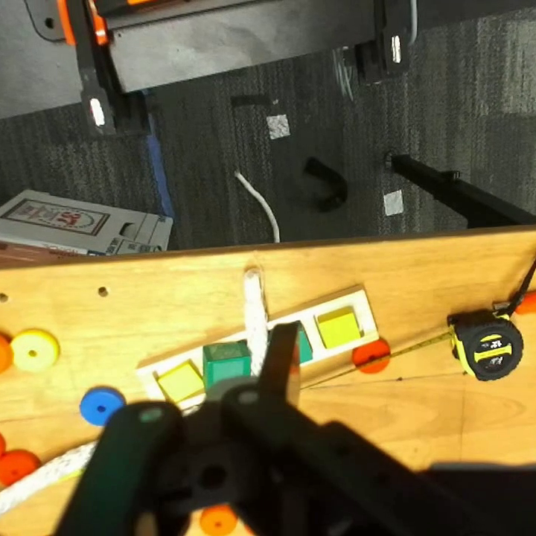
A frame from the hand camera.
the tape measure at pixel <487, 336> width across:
6.5cm
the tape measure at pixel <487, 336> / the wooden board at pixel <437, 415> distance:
11.8cm
